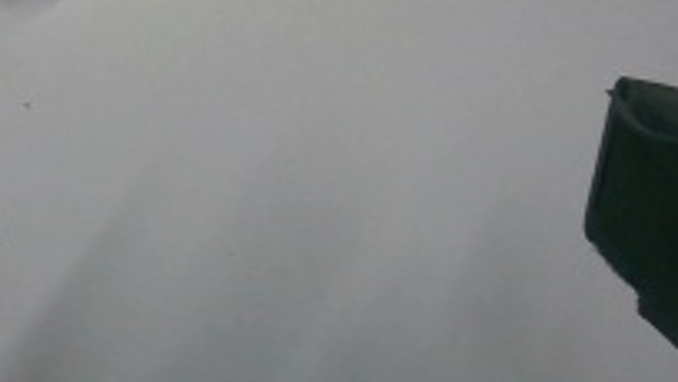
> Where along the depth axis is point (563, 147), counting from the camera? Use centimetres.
It's about 16.6 centimetres away.
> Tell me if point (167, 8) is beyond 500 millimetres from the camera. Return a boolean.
False
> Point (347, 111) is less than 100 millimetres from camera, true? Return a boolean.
False
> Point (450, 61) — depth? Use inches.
It's roughly 7.3 inches from the lens.
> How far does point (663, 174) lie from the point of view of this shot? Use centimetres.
It's roughly 8.7 centimetres from the lens.
